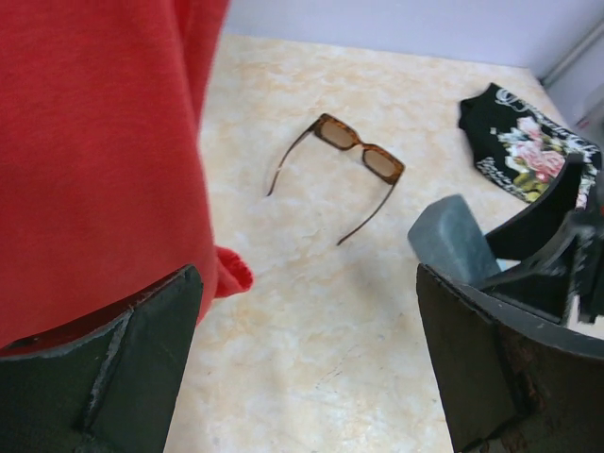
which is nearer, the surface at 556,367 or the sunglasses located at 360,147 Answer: the surface at 556,367
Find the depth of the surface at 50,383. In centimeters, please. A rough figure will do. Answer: 6 cm
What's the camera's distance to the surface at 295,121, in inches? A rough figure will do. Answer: 22 in
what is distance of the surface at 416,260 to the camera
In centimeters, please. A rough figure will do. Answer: 50 cm
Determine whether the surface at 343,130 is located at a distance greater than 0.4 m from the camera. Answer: yes
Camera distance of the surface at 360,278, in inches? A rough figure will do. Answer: 18 in
